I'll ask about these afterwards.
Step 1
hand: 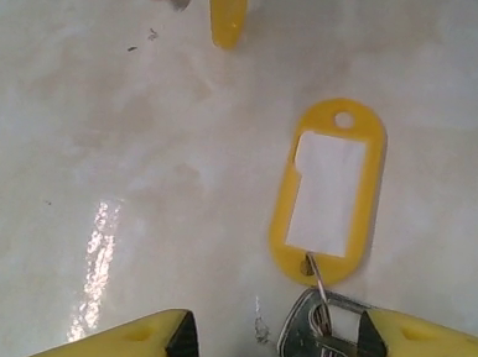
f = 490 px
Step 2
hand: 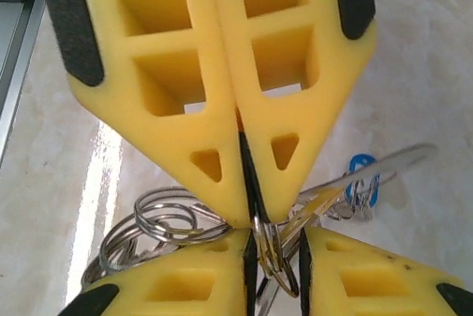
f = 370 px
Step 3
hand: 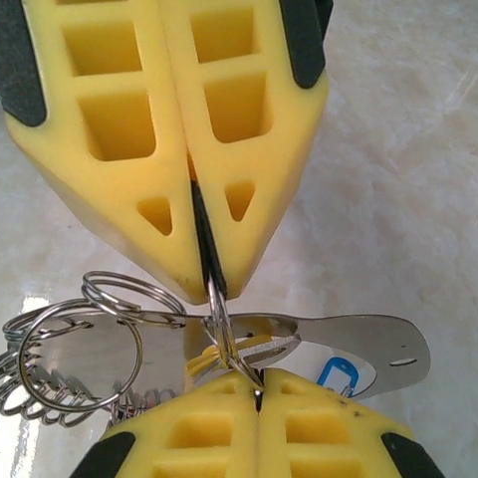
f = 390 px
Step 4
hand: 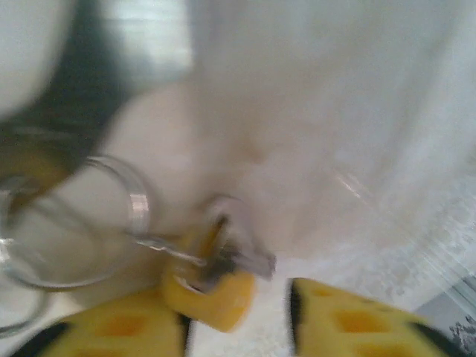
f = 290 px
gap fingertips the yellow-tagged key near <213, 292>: 0.9 in.
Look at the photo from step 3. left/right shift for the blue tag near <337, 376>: Right 2.1 in.
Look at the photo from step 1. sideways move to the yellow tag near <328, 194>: Right 0.5 in.
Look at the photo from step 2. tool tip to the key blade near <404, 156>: 8.2 in.
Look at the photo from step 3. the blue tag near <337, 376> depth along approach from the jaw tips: 5.0 in.
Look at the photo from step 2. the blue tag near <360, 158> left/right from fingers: Right 2.4 in.
